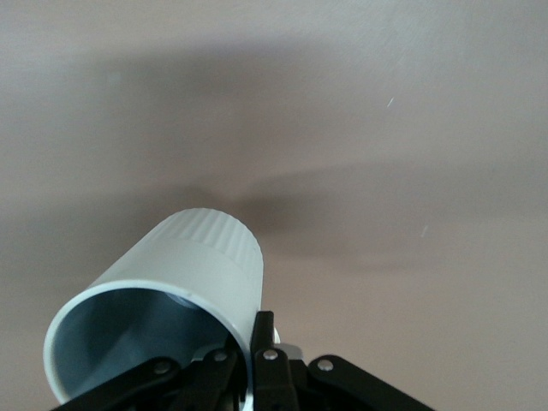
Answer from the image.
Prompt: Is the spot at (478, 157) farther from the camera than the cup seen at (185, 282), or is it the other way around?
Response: The spot at (478, 157)

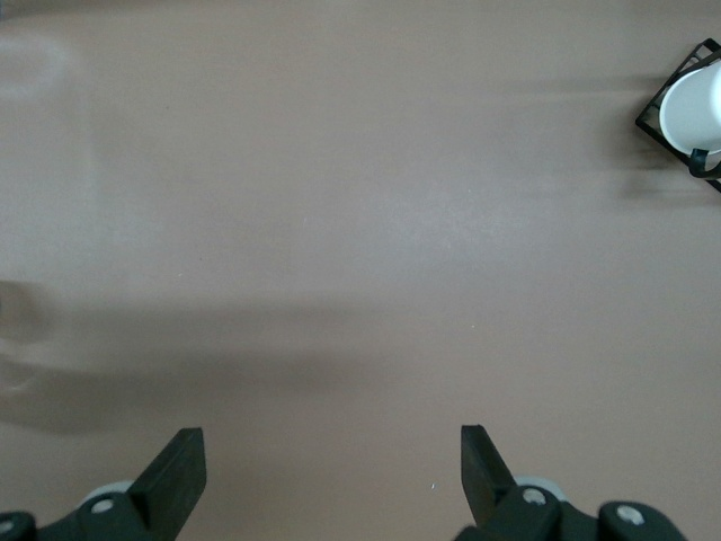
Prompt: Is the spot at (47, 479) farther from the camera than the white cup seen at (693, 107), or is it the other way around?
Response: The spot at (47, 479)

